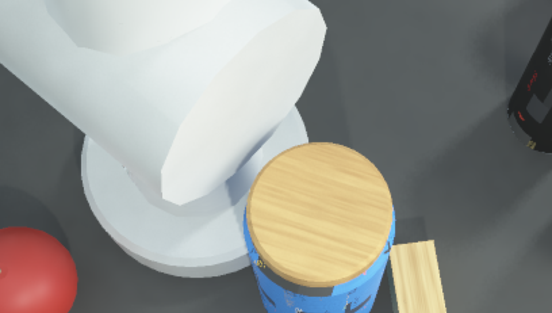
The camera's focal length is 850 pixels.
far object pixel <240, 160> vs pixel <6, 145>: pixel <6, 145>
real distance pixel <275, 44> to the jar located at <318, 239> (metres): 0.085
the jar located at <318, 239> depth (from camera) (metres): 0.361
